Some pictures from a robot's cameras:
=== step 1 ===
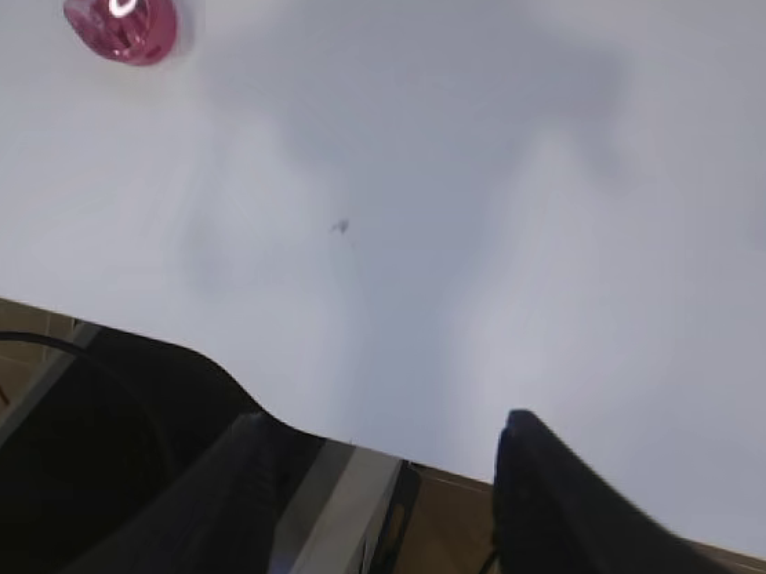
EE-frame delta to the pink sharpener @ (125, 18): Left: 10cm, then up: 6cm, then forward: 19cm.
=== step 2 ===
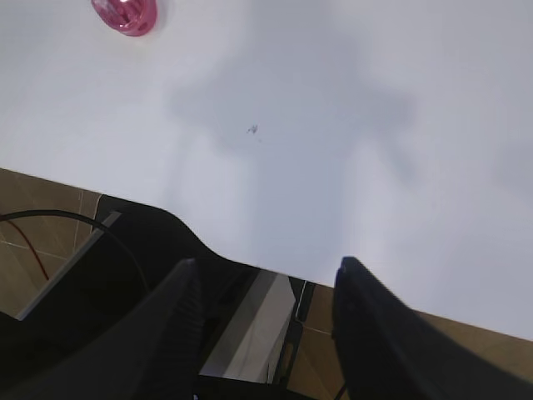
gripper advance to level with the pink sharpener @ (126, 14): 20cm.
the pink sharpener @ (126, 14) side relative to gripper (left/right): Left.
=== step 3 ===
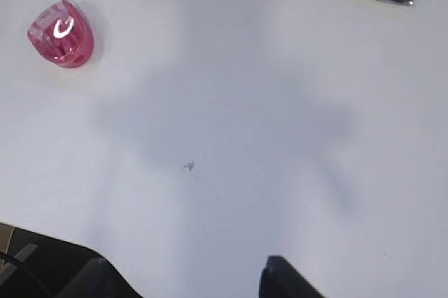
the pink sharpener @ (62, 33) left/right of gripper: Left.
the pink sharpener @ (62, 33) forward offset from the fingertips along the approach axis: 21cm.
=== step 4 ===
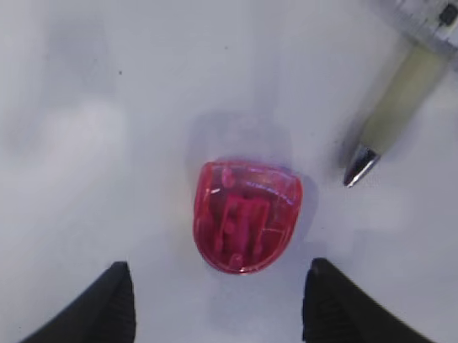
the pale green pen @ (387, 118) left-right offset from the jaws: Right: 6cm.
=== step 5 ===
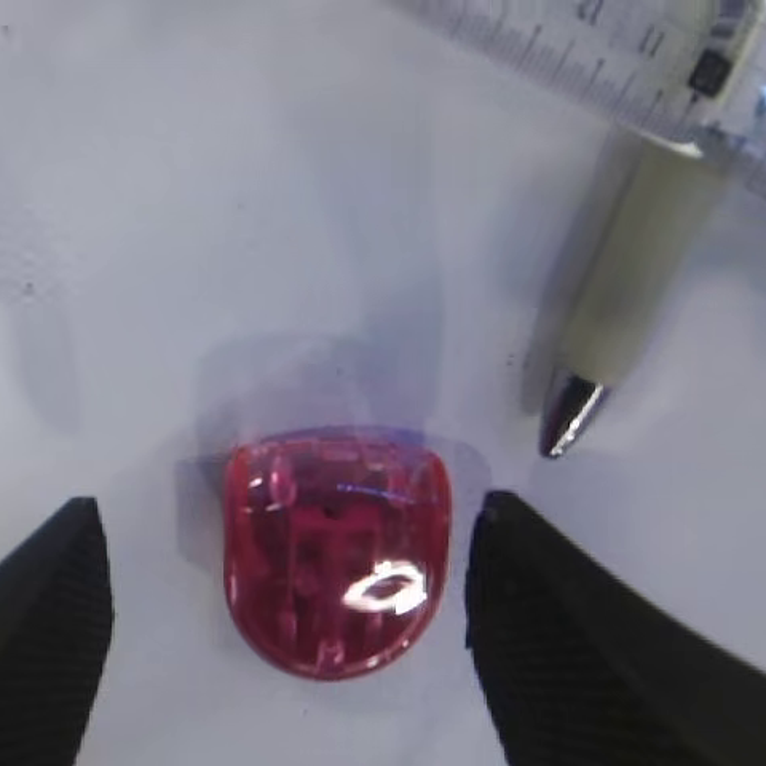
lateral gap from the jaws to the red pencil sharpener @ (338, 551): Right: 1cm.
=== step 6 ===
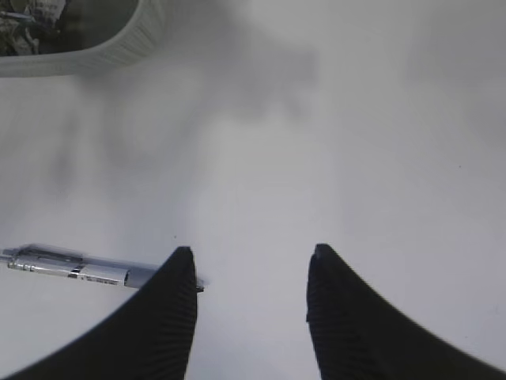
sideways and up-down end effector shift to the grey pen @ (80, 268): Left: 12cm, then down: 10cm.
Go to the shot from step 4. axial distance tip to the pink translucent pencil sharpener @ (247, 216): 3cm.
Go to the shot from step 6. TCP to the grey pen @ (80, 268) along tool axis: 13cm.
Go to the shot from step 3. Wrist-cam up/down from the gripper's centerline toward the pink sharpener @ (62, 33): Up.
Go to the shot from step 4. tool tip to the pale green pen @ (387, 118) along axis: 4cm.
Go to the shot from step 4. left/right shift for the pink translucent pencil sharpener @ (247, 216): Right: 1cm.
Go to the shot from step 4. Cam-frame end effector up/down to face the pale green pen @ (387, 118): Up.
